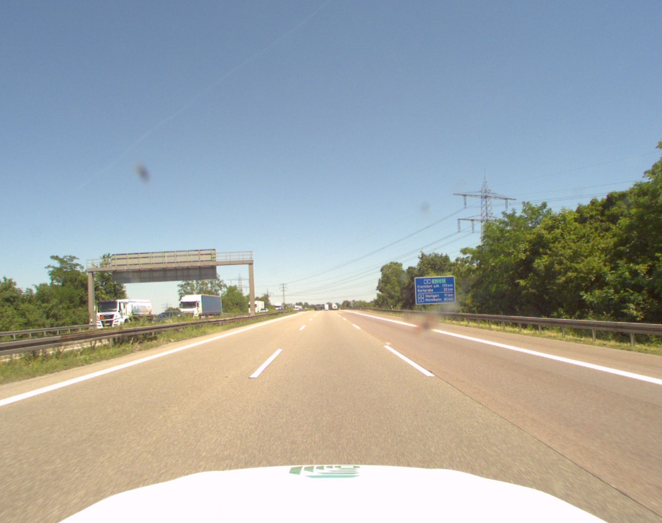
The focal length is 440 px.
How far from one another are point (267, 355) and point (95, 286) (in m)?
51.2

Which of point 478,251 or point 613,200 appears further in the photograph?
point 478,251

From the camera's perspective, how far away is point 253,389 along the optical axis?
25.1 ft

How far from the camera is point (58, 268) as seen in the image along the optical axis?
52.2 meters

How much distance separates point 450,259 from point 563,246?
1795 inches

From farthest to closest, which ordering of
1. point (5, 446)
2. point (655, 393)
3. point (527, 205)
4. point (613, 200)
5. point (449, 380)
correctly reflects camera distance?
point (527, 205) > point (613, 200) > point (449, 380) > point (655, 393) > point (5, 446)

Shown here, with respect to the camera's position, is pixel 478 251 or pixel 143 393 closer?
pixel 143 393

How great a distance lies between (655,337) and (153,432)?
16.4 metres

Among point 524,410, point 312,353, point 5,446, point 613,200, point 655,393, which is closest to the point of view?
point 5,446

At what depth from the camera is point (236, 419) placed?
5.65 m

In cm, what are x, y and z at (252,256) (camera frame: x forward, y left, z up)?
(5097, 926, 46)

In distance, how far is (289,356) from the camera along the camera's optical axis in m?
12.7

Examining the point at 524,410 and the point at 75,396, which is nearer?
the point at 524,410

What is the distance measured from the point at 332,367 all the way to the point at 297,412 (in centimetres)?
429

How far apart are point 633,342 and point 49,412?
16937mm

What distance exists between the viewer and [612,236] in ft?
88.7

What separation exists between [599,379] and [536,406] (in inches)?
115

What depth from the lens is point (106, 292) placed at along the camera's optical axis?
58346mm

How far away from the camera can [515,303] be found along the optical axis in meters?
31.5

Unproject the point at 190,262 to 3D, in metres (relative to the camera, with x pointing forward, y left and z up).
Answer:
(50.90, 16.56, -0.20)

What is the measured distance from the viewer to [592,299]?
73.3ft

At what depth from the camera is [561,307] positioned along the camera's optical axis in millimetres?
26607

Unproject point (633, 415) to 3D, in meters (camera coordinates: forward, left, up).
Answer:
(5.57, -3.89, -1.97)
